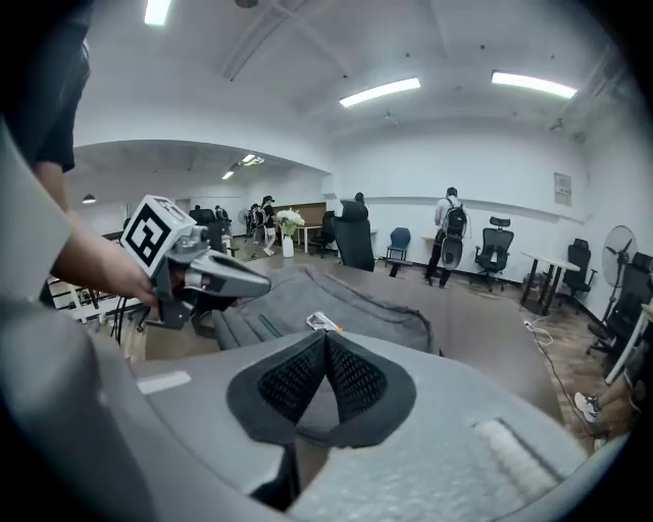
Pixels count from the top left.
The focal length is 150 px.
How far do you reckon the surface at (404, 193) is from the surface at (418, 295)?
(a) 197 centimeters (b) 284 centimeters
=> (b) 284 centimeters
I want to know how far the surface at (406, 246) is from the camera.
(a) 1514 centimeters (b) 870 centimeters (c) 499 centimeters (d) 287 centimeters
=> (d) 287 centimeters
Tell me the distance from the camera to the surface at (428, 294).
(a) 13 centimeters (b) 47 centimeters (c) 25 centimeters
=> (b) 47 centimeters
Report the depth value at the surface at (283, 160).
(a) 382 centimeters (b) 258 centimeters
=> (b) 258 centimeters
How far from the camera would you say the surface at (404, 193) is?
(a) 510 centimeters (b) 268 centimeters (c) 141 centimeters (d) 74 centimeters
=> (b) 268 centimeters
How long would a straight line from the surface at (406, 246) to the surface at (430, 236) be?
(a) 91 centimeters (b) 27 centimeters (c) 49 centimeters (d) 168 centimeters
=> (c) 49 centimeters
